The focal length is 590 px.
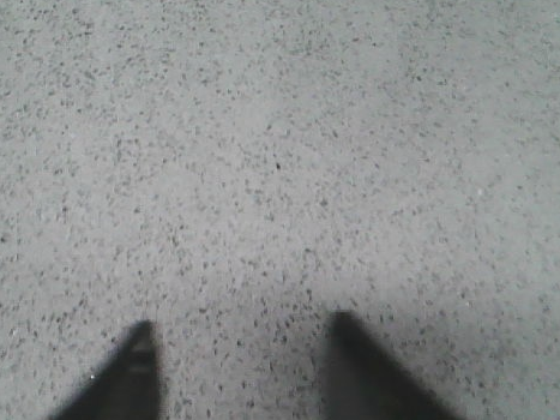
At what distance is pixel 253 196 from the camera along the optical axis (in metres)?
0.264

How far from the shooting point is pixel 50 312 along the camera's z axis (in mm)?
231

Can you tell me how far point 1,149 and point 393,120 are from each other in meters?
0.183

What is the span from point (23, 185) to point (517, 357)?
8.67 inches

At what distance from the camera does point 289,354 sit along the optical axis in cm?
24.0

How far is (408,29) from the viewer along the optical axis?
31.5 centimetres

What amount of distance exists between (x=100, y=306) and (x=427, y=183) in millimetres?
156

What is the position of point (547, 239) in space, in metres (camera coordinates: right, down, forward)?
(0.120, 0.013, 0.277)

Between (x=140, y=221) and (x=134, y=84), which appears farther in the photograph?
(x=134, y=84)

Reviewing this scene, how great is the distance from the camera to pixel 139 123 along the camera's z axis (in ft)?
0.887

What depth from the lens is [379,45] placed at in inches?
12.14

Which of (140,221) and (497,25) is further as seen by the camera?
(497,25)

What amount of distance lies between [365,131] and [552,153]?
0.299 ft

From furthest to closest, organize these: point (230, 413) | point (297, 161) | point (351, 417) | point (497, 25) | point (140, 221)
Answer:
point (497, 25) > point (297, 161) > point (140, 221) > point (230, 413) > point (351, 417)

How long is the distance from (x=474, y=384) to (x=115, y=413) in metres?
0.199

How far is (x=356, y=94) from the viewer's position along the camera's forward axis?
0.294 m

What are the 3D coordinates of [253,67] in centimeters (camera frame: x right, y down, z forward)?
(-1.3, -7.1, 29.2)

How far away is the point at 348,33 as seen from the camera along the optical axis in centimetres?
30.9

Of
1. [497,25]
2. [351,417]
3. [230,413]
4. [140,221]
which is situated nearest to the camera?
[351,417]

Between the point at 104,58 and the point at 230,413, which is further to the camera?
the point at 104,58

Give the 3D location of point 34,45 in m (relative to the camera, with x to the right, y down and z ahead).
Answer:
(-0.119, -0.080, 0.279)

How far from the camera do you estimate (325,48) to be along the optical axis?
0.302m

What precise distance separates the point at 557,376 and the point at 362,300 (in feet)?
0.273
